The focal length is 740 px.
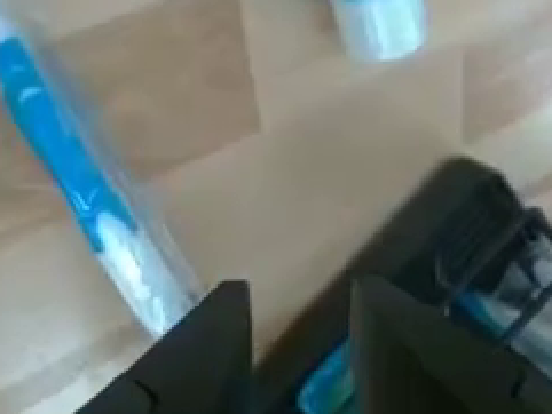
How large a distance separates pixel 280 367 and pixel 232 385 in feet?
0.602

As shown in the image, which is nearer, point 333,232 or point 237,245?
point 237,245

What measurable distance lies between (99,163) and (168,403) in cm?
12.1

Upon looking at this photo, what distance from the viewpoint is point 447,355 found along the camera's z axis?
0.263 feet

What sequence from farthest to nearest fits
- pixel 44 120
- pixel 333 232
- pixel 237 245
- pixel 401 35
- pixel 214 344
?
pixel 333 232
pixel 237 245
pixel 401 35
pixel 44 120
pixel 214 344

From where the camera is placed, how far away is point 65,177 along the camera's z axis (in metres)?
0.173

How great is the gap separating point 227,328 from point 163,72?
0.352 feet

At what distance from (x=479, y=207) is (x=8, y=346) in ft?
0.503

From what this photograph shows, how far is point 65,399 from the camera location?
0.719ft

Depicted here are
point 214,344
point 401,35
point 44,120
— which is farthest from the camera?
point 401,35

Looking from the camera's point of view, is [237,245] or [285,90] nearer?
[285,90]

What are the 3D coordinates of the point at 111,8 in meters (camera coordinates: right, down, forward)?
(-0.038, -0.045, 0.165)

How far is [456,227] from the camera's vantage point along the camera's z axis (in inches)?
9.80

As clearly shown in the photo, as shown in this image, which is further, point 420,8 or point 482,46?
point 482,46

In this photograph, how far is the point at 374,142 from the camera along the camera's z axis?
23.5 cm

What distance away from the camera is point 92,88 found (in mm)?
173

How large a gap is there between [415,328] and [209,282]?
0.144 m

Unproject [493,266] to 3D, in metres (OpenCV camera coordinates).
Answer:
(0.073, 0.020, 0.254)

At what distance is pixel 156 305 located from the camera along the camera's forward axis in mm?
206

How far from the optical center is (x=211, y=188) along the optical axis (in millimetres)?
209

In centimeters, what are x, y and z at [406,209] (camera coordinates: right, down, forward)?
(4.4, 0.1, 25.7)

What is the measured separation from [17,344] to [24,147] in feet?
0.196

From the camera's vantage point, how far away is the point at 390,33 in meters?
0.187
